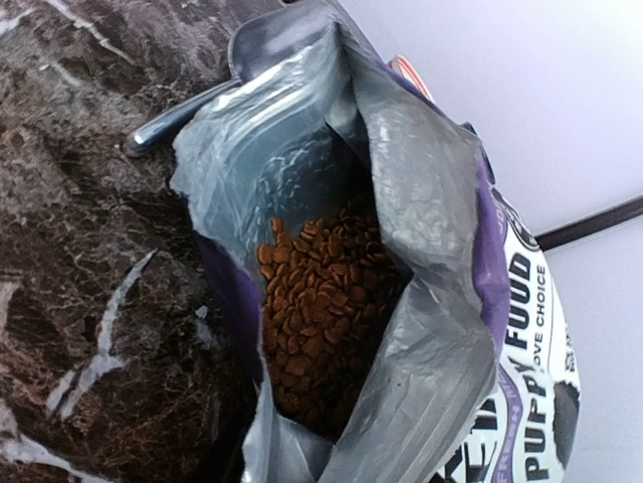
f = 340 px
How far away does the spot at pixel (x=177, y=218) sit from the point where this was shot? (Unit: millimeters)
137 millimeters from the camera.
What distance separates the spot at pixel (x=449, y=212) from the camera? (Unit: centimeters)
9.5 centimeters from the camera.
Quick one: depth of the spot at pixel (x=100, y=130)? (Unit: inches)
Estimated at 4.7 inches.
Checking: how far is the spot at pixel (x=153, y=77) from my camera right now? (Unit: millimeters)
Estimated at 146 millimeters.
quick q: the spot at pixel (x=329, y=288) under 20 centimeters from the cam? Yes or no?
yes
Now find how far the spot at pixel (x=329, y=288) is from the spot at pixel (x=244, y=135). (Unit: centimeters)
Straight line: 7.4 centimeters.
